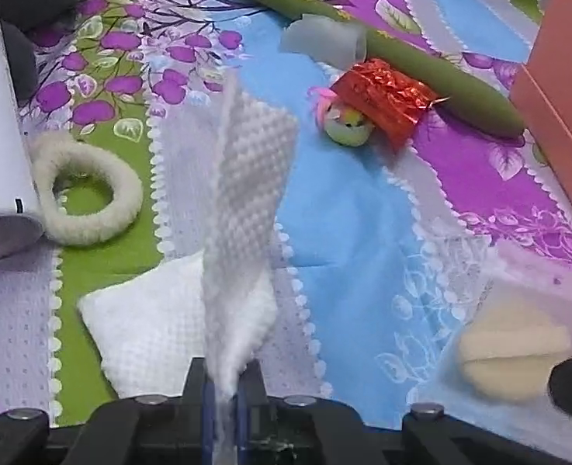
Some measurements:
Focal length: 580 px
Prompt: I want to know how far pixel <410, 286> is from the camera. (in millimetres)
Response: 271 mm

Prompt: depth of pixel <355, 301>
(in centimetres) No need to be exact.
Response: 26 cm

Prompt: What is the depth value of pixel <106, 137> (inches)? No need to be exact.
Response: 13 in

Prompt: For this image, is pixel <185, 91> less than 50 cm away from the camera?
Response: yes

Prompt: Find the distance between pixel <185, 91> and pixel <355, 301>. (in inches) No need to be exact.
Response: 7 in

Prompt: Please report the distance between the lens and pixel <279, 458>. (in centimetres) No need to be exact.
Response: 9 cm

